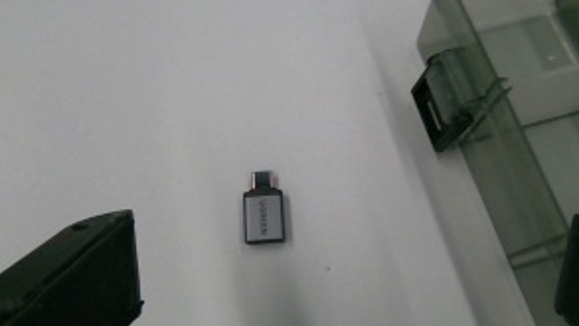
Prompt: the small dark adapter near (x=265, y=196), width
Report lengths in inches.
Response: 0.6 in.

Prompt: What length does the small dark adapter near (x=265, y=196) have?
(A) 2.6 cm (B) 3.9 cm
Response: (A) 2.6 cm

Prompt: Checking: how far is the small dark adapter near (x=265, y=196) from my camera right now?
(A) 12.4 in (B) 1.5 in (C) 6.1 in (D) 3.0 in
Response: (C) 6.1 in

